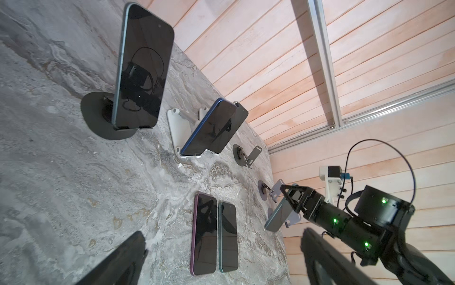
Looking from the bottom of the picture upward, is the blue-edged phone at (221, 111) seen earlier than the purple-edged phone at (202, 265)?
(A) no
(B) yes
A
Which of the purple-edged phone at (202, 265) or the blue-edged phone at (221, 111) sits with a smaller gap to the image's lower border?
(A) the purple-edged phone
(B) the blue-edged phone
A
